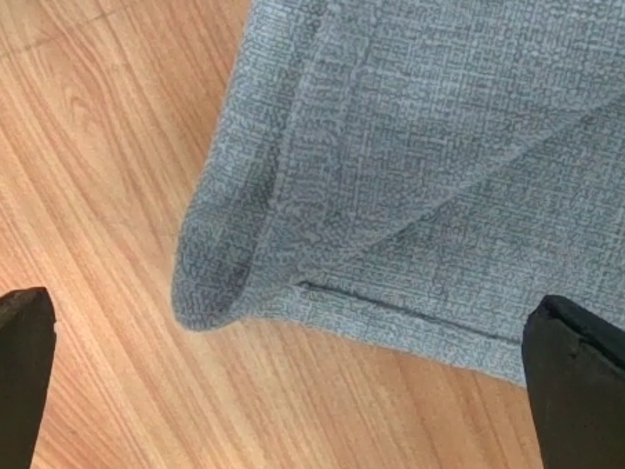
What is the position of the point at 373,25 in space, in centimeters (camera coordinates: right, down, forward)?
(1.1, -3.8, 16.2)

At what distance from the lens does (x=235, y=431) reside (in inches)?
8.04

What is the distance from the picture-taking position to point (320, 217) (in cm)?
17.6

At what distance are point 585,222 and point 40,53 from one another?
0.113 m

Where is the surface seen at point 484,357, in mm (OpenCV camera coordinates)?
(36, 25, 186)

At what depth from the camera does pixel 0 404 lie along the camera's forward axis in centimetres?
12.3

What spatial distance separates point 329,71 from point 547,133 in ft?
0.139

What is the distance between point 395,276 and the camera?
18.4 cm

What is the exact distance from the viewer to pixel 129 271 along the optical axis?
0.633ft

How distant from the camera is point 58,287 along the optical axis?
0.197 meters

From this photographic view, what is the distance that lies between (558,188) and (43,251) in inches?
4.31

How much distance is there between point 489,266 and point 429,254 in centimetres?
1.2

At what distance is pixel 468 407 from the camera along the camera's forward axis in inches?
7.63

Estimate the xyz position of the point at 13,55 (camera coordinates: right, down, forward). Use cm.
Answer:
(-6.1, -3.7, 17.8)

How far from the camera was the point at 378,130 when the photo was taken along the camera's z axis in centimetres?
16.9

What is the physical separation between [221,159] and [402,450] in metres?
0.078

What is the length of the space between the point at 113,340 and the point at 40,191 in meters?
0.037

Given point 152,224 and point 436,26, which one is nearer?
point 436,26

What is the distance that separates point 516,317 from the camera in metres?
0.184
